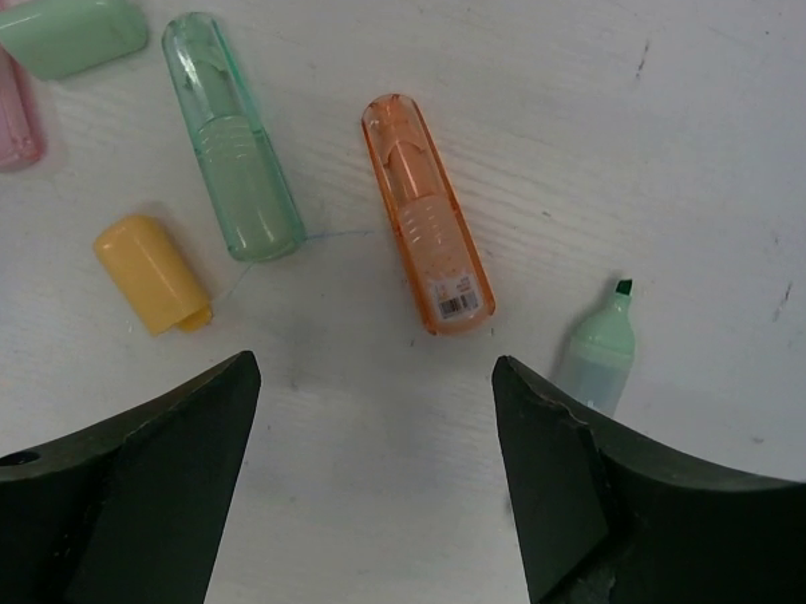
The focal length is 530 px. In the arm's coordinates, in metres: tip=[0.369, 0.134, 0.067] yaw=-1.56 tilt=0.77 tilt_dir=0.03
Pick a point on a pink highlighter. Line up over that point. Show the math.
Pink highlighter: at (2, 141)
Going straight down, the gripper lands at: (382, 337)
Error right in the image ≈ -0.128 m
Error up in the image ≈ 0.068 m
Image right, in the arm's axes = (cos(yaw), sin(yaw)) = (cos(-1.56), sin(-1.56)) = (0.011, -1.000)
Image up, in the arm's axes = (-sin(yaw), cos(yaw)) = (1.000, 0.011)
Move = error right × image right + error up × image up = -0.128 × (0.011, -1.000) + 0.068 × (1.000, 0.011) = (0.067, 0.129) m
Target = tip + move = (0.369, 0.134) + (0.067, 0.129) = (0.436, 0.263) m
Distance to move = √(0.067² + 0.129²) = 0.145 m
Lined up to begin with (within 0.02 m)? 0.145 ≥ 0.02, so no
